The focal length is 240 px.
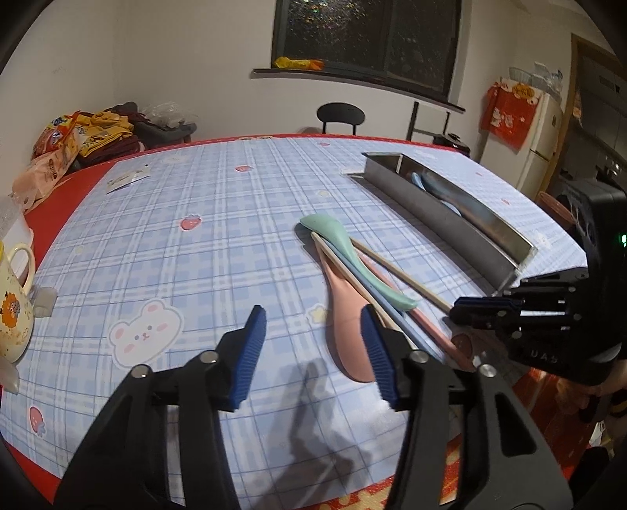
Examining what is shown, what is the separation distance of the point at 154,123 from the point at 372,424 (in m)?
1.113

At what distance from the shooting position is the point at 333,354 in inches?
6.01

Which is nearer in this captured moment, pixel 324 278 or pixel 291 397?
pixel 291 397

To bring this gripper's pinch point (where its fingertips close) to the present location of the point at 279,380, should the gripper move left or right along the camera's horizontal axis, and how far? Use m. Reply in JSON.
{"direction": "left", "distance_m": 0.021}

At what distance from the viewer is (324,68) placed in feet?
3.623

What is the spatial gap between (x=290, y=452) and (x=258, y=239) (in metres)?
0.190

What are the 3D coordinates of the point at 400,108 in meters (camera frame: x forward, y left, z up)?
(1.314, -0.570, 0.942)

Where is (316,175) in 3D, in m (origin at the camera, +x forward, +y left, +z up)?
(0.368, -0.004, 0.120)

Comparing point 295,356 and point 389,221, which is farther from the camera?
point 389,221

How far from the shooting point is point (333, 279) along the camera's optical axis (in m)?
0.196

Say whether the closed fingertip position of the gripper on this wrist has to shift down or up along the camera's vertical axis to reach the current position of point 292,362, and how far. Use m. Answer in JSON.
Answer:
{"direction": "down", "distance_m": 0.037}

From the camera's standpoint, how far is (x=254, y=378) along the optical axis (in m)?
0.133

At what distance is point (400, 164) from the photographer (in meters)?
0.399

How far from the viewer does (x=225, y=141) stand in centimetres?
49.3

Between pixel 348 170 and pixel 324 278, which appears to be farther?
pixel 348 170

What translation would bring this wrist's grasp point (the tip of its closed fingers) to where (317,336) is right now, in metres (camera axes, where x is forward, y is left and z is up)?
(0.032, -0.003, -0.024)

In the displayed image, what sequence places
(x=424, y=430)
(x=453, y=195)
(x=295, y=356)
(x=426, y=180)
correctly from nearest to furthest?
(x=424, y=430), (x=295, y=356), (x=453, y=195), (x=426, y=180)

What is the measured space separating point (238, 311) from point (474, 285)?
0.754ft

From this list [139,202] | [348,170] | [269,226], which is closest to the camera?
[269,226]

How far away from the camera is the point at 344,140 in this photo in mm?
565

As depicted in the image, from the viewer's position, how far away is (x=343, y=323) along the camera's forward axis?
0.156 m

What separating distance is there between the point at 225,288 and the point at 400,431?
167 mm

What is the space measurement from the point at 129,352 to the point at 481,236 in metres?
0.336

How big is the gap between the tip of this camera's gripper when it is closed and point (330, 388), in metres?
0.051

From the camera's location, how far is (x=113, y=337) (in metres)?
0.131

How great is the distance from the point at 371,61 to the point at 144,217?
1.593 m

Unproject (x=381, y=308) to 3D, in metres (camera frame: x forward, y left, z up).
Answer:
(0.172, -0.050, -0.042)
